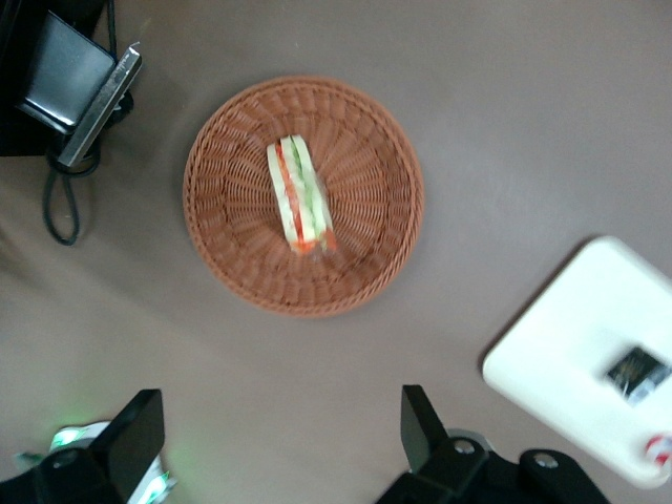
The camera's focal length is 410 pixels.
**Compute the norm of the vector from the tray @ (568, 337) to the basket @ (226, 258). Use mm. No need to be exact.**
roughly 503 mm

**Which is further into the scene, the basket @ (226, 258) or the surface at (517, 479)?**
the basket @ (226, 258)

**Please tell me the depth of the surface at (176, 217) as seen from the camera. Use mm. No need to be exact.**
roughly 565 mm

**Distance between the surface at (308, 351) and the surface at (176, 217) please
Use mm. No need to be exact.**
roughly 270 mm

